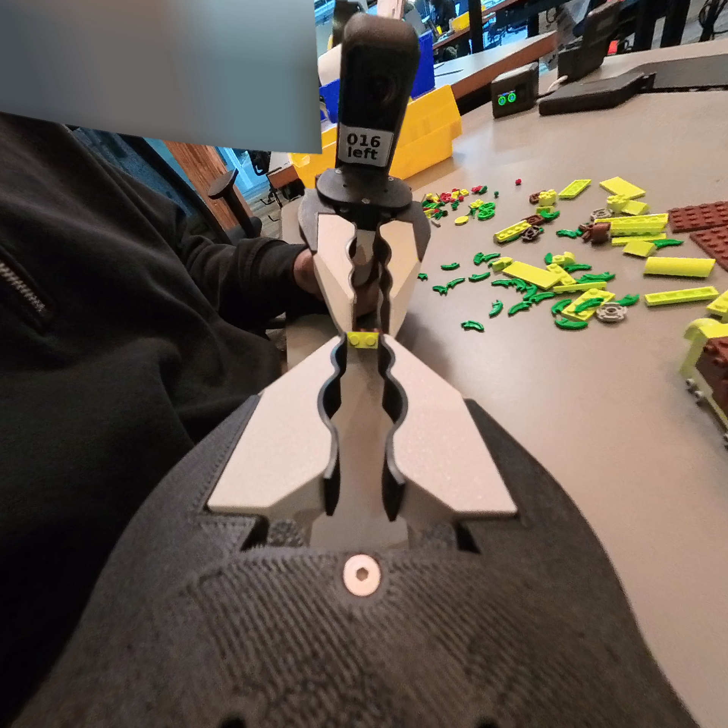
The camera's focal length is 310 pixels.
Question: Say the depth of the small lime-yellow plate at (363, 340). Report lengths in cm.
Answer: Approx. 15.3 centimeters.

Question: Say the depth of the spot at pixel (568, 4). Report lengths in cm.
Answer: Approx. 228.0 centimeters.

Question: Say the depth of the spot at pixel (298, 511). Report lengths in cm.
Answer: Approx. 6.7 centimeters.

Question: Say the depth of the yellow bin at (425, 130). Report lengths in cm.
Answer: Approx. 51.7 centimeters.

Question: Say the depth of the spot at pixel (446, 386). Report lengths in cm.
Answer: Approx. 9.9 centimeters.

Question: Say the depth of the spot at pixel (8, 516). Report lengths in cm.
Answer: Approx. 11.8 centimeters.

